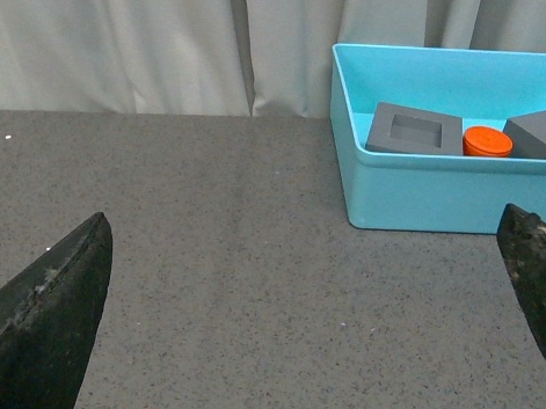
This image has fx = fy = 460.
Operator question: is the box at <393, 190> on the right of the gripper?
Yes
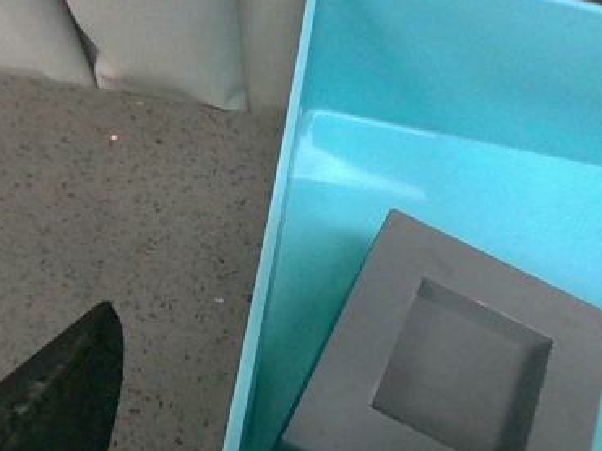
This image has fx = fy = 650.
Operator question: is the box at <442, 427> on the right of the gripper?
Yes
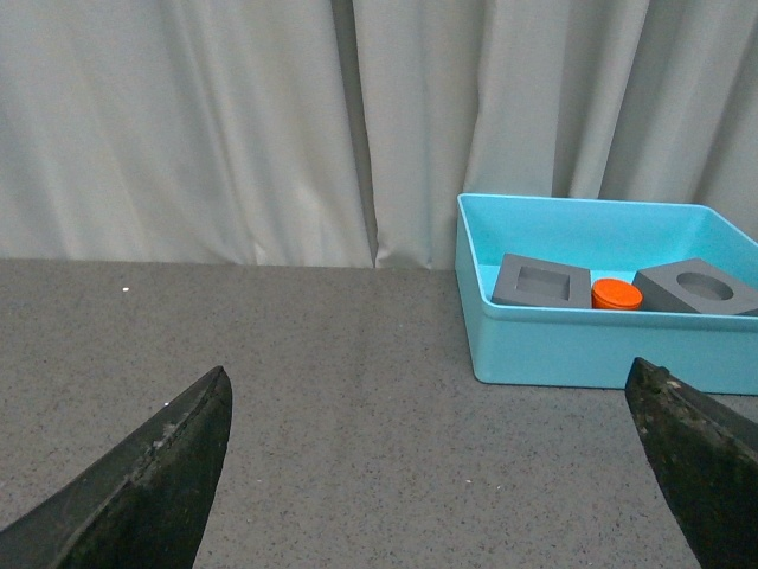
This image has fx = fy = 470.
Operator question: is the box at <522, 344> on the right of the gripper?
Yes
